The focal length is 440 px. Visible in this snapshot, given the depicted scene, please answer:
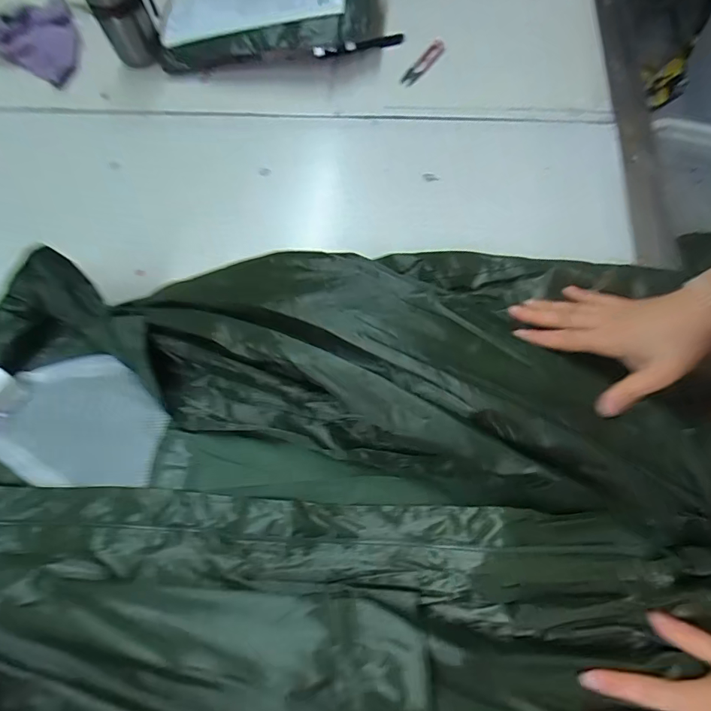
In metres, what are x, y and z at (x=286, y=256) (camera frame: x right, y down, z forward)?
(-0.074, -0.106, 0.469)

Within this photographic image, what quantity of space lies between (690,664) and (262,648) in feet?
1.083

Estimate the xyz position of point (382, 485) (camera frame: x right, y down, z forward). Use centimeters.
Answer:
(2.6, 12.2, 40.9)

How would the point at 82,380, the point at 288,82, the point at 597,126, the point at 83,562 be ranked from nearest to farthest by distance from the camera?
the point at 83,562, the point at 82,380, the point at 597,126, the point at 288,82

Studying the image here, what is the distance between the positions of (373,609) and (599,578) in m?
0.193

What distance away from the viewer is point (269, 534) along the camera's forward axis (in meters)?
0.402

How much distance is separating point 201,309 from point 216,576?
0.823 feet

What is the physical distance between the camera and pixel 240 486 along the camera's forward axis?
1.369ft

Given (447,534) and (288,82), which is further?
(288,82)

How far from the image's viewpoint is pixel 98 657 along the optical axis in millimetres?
361

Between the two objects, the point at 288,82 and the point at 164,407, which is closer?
the point at 164,407

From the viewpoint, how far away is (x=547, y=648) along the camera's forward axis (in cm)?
34.8

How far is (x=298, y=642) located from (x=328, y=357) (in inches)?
9.12

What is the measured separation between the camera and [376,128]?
0.609 meters

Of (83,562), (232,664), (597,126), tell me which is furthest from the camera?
(597,126)

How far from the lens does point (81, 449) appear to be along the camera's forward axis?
449 millimetres

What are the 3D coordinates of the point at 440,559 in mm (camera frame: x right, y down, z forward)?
(73, 174, 372)

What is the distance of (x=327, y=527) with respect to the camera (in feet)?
1.321

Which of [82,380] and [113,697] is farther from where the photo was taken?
[82,380]

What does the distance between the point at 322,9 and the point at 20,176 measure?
49.7 cm

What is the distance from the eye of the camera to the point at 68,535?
0.409 meters

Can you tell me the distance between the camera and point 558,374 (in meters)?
0.384

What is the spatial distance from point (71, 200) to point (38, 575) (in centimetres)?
48.2
